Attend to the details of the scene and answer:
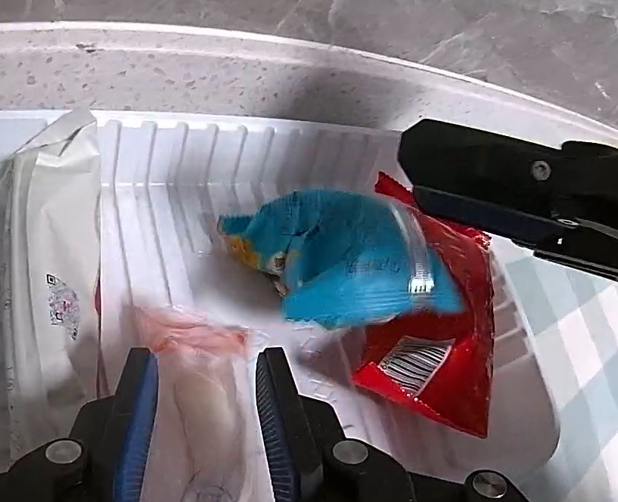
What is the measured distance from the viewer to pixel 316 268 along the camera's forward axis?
18.0cm

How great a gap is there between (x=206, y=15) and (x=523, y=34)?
10.27 inches

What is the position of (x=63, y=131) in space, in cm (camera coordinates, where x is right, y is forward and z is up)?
(-10.4, 17.8, 5.3)

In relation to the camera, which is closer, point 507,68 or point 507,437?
point 507,437

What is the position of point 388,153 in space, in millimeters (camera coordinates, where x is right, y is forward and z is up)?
(50, 280, 58)

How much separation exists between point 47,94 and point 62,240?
0.275ft

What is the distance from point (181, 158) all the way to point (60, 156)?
6.5cm

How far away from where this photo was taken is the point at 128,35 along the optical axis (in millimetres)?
188

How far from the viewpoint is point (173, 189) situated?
0.735 ft

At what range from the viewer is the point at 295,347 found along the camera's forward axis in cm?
22.3

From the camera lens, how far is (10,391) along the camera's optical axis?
0.11 metres

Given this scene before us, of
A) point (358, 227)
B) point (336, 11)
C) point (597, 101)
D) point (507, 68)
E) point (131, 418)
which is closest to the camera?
point (131, 418)

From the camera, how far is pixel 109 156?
0.664ft

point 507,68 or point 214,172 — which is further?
point 507,68

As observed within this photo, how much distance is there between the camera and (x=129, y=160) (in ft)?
0.68

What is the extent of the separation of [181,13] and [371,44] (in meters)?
0.13

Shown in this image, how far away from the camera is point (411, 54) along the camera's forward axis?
298 millimetres

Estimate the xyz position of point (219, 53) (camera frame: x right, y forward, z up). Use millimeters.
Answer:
(-41, 214, 98)

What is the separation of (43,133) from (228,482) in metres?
0.16

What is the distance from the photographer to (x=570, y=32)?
13.43 inches

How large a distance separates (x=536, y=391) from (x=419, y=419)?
8.9 cm

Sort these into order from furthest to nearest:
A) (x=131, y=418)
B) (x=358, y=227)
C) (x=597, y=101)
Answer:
(x=597, y=101) → (x=358, y=227) → (x=131, y=418)

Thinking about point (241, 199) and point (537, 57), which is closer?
point (241, 199)
